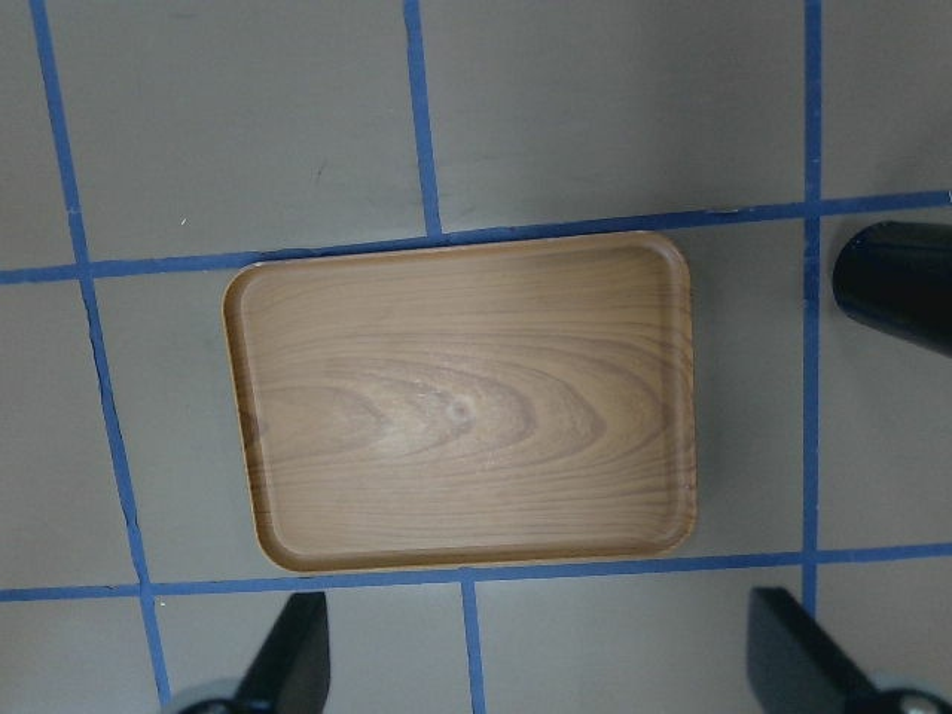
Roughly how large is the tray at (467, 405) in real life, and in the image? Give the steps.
Actual size: about 30.9 cm
Edges: (241, 425), (691, 390)
Size in the image = sqrt((691 - 241)^2 + (425 - 390)^2) = 451 px
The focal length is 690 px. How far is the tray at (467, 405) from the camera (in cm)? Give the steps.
Depth = focal length * actual size / size in the image = 690 * 30.9 / 451 = 47.3 cm
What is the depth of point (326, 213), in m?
0.453
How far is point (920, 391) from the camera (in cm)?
45.5
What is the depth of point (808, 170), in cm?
43.2
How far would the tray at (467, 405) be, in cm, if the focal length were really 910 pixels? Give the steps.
Depth = focal length * actual size / size in the image = 910 * 30.9 / 451 = 62.3 cm
